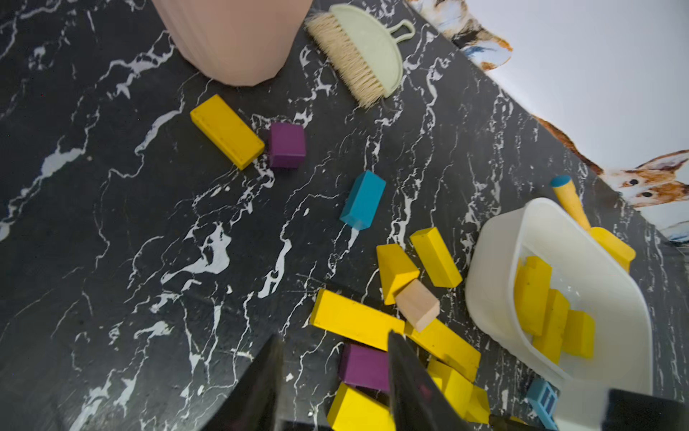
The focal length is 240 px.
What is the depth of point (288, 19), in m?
0.171
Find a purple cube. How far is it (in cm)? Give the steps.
Pixel: (288, 139)
Edges: (270, 145), (305, 145)
Size in pixels = 305 - 270 = 35 px
Real size: about 3.1 cm
Depth = focal length * real size / size in pixels = 240 * 3.1 / 35 = 21.3 cm
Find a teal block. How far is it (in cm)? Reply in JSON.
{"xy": [360, 208], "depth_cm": 23.1}
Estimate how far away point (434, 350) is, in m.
0.241
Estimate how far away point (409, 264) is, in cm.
24.3
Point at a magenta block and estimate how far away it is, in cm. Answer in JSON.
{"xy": [364, 362], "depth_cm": 21.5}
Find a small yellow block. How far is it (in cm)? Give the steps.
Pixel: (214, 117)
Edges: (214, 143), (240, 118)
Size in pixels = sqrt((240 - 214)^2 + (143 - 118)^2) = 36 px
Real size: about 3.1 cm
Depth = focal length * real size / size in pixels = 240 * 3.1 / 36 = 20.7 cm
